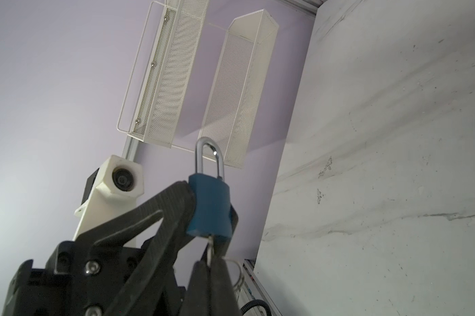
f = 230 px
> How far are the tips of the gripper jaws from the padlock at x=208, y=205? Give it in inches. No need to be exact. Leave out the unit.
1
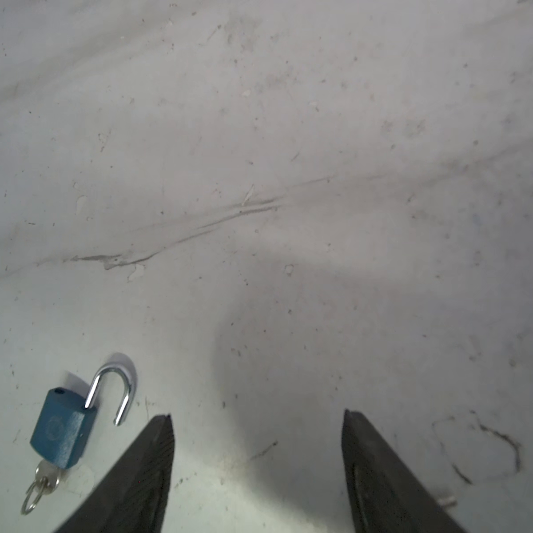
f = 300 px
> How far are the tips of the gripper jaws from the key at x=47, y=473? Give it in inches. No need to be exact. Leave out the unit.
5
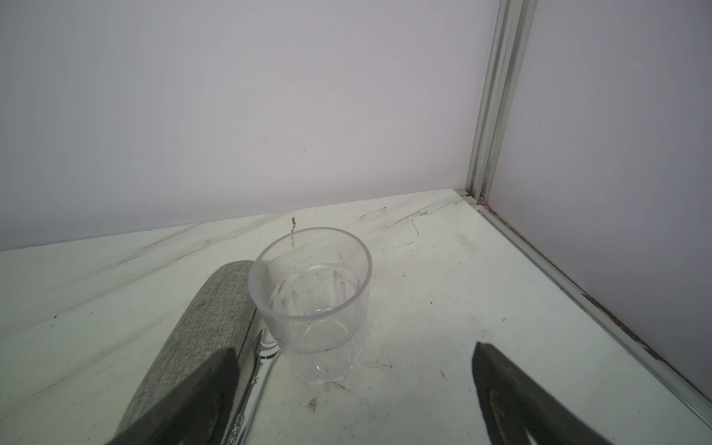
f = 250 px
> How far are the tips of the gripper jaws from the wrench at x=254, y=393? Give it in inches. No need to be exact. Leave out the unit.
6
